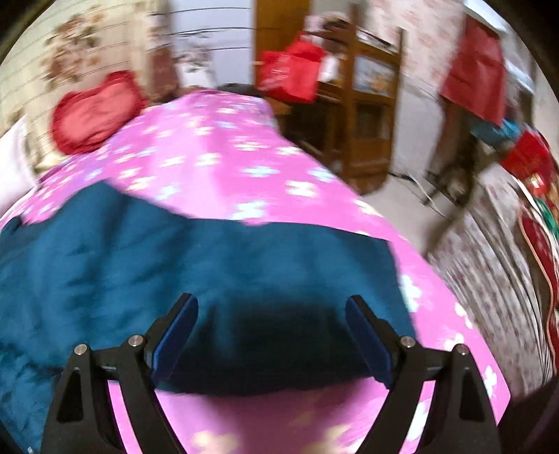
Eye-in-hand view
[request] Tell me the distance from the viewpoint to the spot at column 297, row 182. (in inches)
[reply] The spot at column 297, row 182 is at a depth of 12.0 in.
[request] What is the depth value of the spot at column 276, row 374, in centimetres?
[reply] From the viewpoint of this photo, the spot at column 276, row 374 is 12.9 cm away.
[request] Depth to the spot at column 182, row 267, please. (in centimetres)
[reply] The distance from the camera to the spot at column 182, row 267 is 17.6 cm.
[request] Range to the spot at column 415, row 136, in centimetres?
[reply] The spot at column 415, row 136 lies at roughly 88.3 cm from the camera.
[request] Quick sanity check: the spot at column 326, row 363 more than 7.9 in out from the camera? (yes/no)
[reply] no
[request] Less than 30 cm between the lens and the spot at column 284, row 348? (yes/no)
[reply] yes
